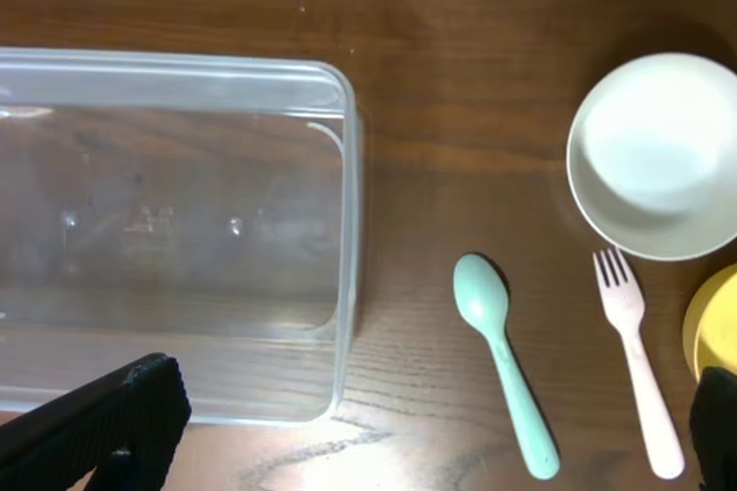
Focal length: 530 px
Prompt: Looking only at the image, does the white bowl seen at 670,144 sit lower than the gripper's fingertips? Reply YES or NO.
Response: NO

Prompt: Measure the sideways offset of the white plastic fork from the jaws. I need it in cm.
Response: Right by 12.2 cm

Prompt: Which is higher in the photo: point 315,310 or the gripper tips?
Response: Point 315,310

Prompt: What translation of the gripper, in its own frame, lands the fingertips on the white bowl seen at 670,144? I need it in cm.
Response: Right by 15.6 cm, down by 3.4 cm and forward by 26.5 cm

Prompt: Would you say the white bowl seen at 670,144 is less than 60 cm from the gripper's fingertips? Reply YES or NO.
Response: YES

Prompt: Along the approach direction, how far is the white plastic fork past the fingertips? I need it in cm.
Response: 22.3 cm

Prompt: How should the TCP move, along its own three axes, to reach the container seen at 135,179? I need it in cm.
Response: Left by 20.7 cm, down by 6.1 cm and forward by 26.9 cm

